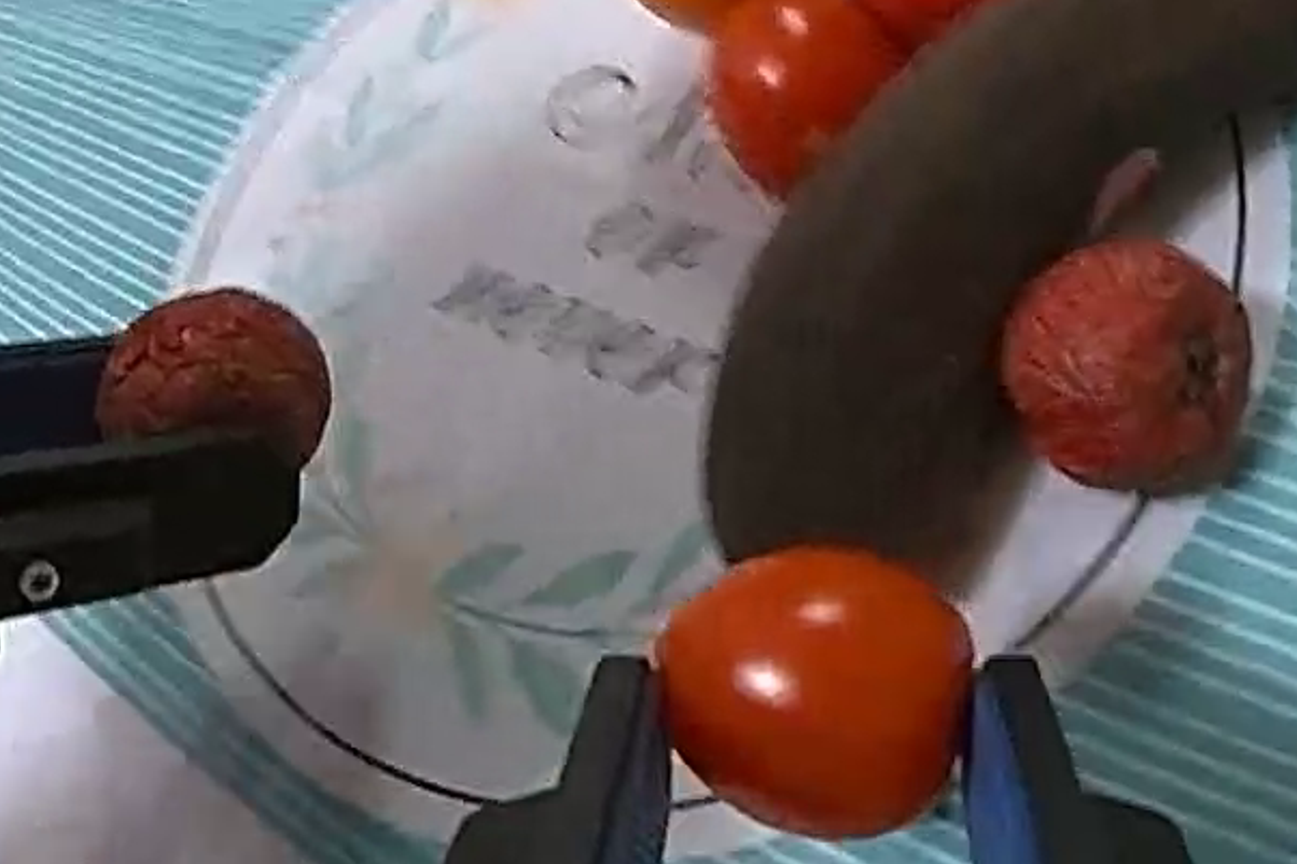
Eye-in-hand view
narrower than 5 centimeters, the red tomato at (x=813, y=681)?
yep
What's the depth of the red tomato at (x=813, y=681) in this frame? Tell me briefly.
The depth is 10.9 centimeters.
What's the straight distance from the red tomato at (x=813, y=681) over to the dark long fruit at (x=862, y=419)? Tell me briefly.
About 5.1 centimeters.
